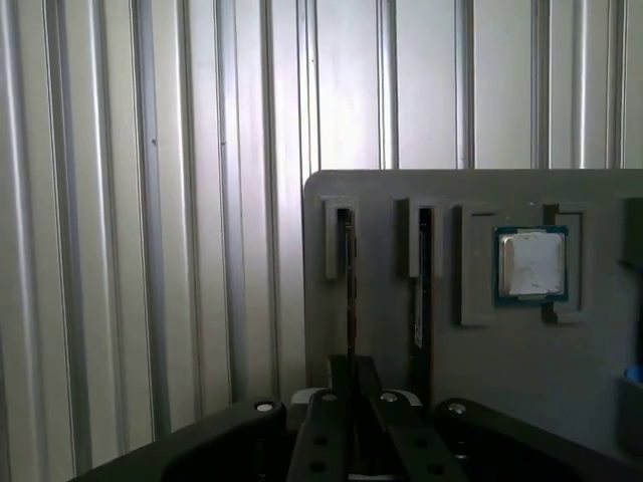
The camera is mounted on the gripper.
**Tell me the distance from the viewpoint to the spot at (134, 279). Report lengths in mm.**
About 195 mm

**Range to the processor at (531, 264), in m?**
About 0.183 m

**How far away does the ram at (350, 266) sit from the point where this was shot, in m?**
About 0.179 m

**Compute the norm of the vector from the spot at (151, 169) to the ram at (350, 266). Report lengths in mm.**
About 108 mm

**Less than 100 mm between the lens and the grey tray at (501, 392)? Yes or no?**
No

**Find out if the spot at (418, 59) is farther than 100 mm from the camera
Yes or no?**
Yes

